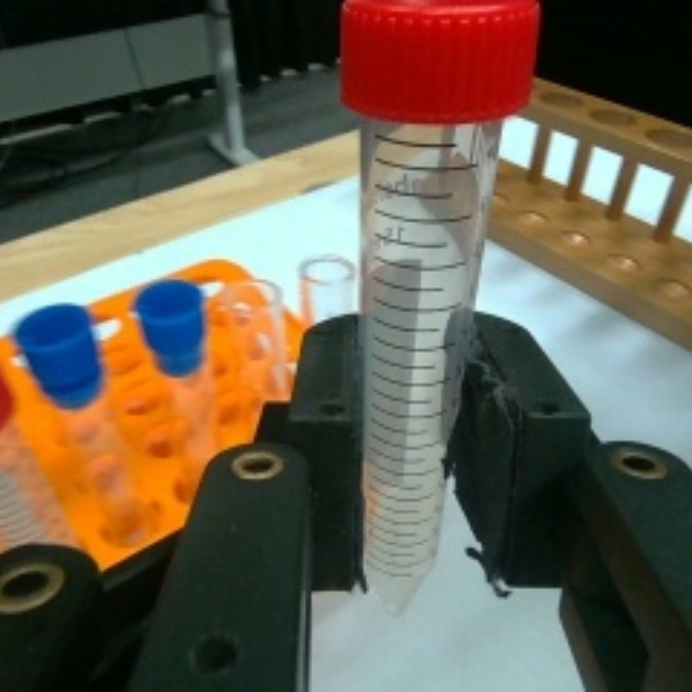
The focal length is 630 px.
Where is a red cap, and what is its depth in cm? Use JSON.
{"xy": [439, 53], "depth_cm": 5.6}
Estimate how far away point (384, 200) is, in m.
0.07
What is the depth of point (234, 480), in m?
0.07
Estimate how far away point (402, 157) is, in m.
0.06
